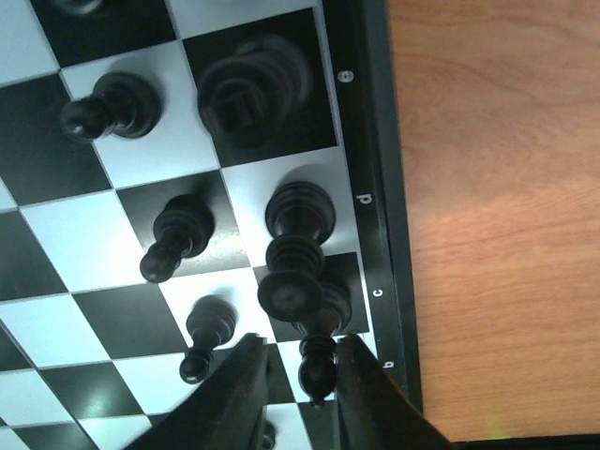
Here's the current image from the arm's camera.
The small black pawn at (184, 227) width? 1.4 cm
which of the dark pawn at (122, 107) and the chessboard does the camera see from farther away the chessboard
